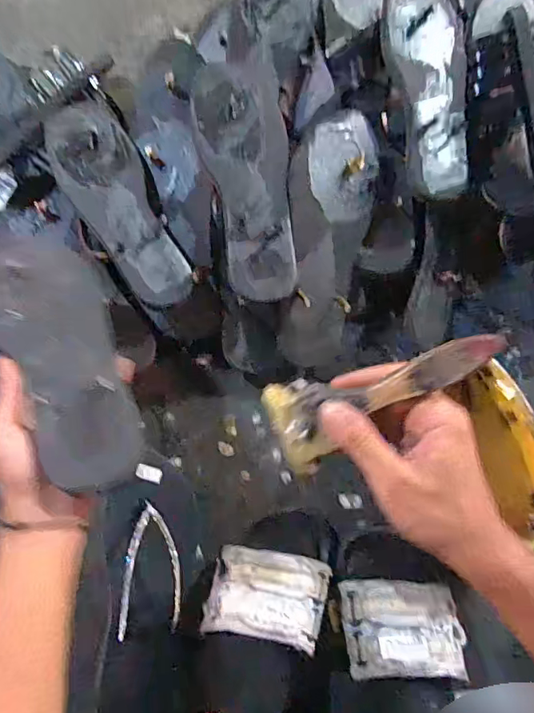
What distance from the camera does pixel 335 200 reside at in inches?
20.35

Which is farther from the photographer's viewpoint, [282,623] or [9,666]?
[282,623]

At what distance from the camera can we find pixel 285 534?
524 mm

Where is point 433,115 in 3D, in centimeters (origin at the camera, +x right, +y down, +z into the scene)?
(16.5, -24.0, 51.5)

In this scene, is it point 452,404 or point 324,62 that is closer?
point 452,404

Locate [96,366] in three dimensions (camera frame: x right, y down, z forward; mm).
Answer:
(-171, 10, 487)

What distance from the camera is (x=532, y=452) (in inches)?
19.25

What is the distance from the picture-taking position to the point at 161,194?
0.522 m

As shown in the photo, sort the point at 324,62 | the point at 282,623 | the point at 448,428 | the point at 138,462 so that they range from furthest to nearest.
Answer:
1. the point at 324,62
2. the point at 138,462
3. the point at 282,623
4. the point at 448,428

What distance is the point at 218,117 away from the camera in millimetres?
494

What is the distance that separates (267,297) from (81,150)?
24.2cm

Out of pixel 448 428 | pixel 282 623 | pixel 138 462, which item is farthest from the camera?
pixel 138 462

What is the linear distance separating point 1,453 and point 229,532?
0.259m

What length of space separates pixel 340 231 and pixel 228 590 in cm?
37.5

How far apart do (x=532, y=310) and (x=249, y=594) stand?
429mm

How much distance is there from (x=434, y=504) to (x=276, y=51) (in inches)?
19.22

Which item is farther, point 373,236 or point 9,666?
point 373,236

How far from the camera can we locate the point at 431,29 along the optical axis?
0.529m

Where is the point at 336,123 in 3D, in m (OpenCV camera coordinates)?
(0.068, -0.232, 0.510)

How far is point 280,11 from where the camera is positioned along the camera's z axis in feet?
1.759

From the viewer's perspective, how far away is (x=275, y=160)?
1.636ft

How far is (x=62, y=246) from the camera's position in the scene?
52.3 centimetres

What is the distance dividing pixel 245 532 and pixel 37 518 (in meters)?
0.241
